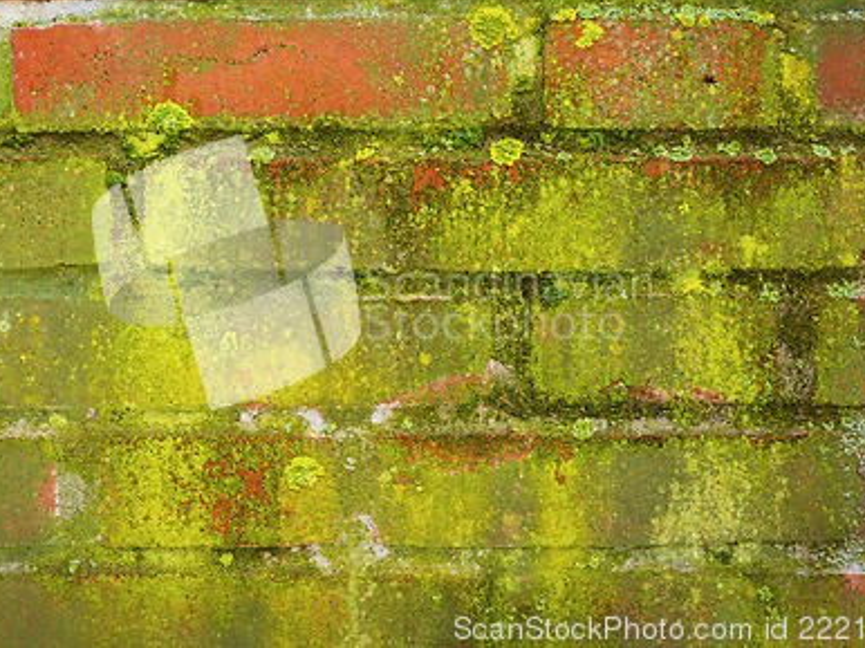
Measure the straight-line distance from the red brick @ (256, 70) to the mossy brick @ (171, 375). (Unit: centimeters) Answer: 14.6 centimeters
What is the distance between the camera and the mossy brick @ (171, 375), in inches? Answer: 13.5 inches
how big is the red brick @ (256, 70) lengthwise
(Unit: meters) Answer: 0.221 meters
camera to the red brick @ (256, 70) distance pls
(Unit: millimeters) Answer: 330 millimeters
